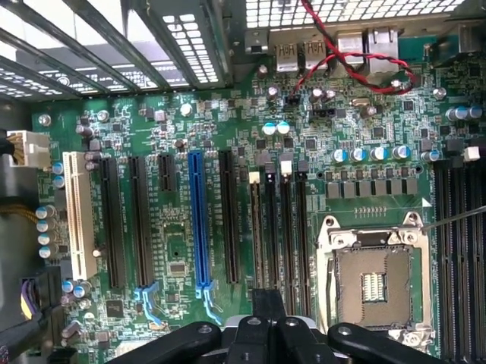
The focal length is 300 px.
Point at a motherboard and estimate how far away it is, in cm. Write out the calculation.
Position in the image: (198, 199)
Edge pixels: (43, 205), (437, 196)
Span in the image = √((437 - 43)² + (205 - 196)²) = 394 px
Actual span ≈ 27.5 cm
Depth = focal length · actual span / span in the image = 300 · 27.5 / 394 = 20.9 cm
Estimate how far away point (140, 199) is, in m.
0.203
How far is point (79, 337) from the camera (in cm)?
21.4
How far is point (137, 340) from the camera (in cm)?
21.4
